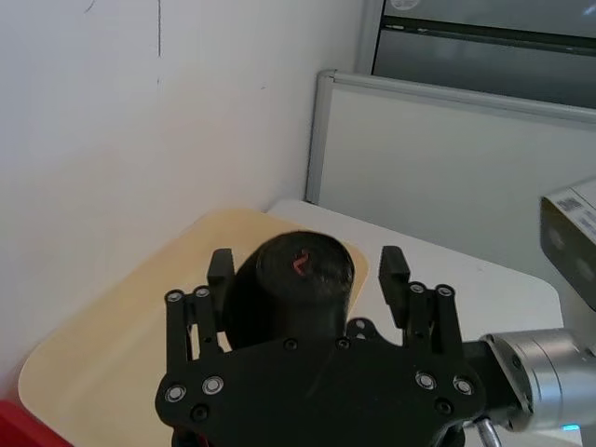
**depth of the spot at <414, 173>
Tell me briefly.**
Roughly 78.1cm.

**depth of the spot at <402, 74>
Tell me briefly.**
Roughly 93.8cm.

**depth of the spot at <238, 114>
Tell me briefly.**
Roughly 53.9cm.

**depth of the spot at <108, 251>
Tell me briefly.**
Roughly 39.2cm.

